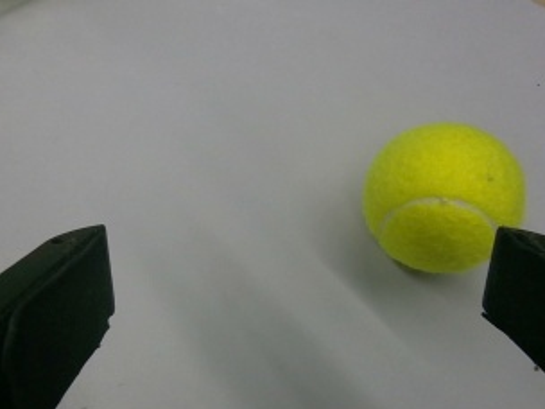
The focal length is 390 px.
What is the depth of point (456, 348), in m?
0.181
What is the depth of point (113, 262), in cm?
19.6
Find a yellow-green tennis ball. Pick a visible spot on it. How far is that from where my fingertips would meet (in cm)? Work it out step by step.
Where the fingertips would meet: at (295, 237), depth ≈ 11.2 cm
Yellow-green tennis ball: at (443, 192), depth ≈ 14.6 cm
Ahead = object depth - fingertip depth = 14.6 - 11.2 = 3.4 cm
Right of the fingertips ≈ 5.8 cm
Down from the fingertips ≈ -1.5 cm
Straight-line distance = √(ahead² + right² + down²) = √(3.4² + 5.8² + (-1.5)²) = 6.9 cm
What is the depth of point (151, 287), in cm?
19.1
